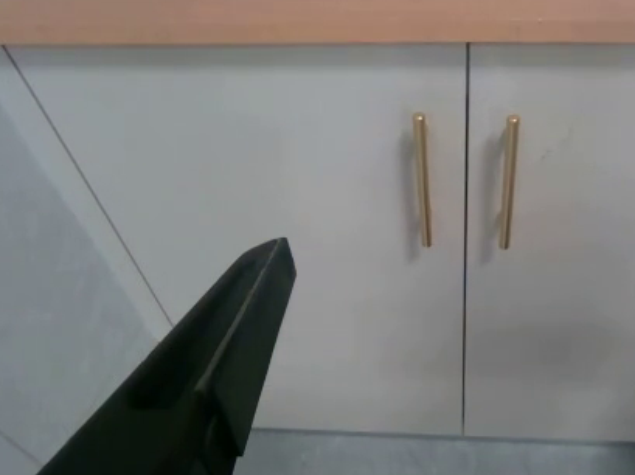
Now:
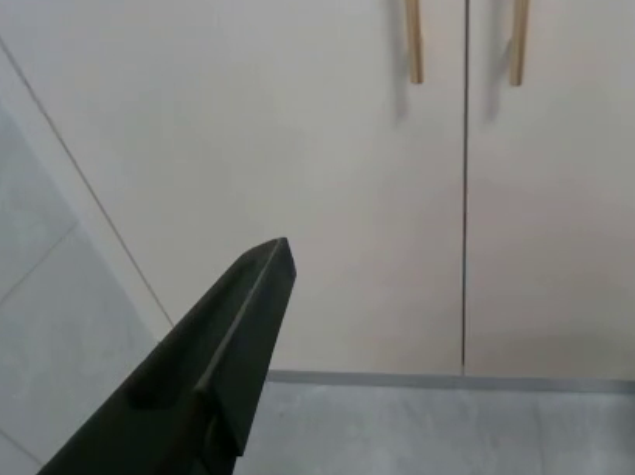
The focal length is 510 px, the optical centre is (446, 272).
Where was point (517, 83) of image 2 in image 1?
[505, 246]
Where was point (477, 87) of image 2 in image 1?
[475, 240]
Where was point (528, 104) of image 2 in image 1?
[516, 252]
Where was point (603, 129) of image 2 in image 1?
[577, 268]
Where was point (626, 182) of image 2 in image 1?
[597, 302]
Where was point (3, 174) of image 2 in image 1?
[88, 296]
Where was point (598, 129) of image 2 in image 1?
[573, 268]
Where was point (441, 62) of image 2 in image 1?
[446, 224]
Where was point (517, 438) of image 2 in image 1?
out of view
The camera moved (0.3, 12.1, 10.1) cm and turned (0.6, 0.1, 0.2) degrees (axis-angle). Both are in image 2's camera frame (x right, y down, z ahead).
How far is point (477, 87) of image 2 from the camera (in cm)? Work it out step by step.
In image 1: (475, 240)
Lens distortion: small
Corrected for the turn = (475, 240) rotated by (-0.6, -0.1, -0.2) degrees = (474, 245)
Shift in y = 245 - 87 = 158 px
Pixels from centre = 245 - 272 = -27 px
Depth = (focal length * move down - pixels from centre * move ahead) / shift = (510 * 12.1 - (-27) * 10.1) / 158 = (6171 - (-272.7)) / 158 = 6443.7 / 158 = 40.8 cm
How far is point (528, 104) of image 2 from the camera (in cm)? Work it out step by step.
In image 1: (516, 252)
Lens distortion: small
Corrected for the turn = (516, 252) rotated by (-0.6, -0.1, -0.2) degrees = (515, 257)
Shift in y = 257 - 104 = 153 px
Pixels from centre = 257 - 272 = -15 px
Depth = (focal length * move down - pixels from centre * move ahead) / shift = (510 * 12.1 - (-15) * 10.1) / 153 = (6171 - (-151.5)) / 153 = 6322.5 / 153 = 41.3 cm
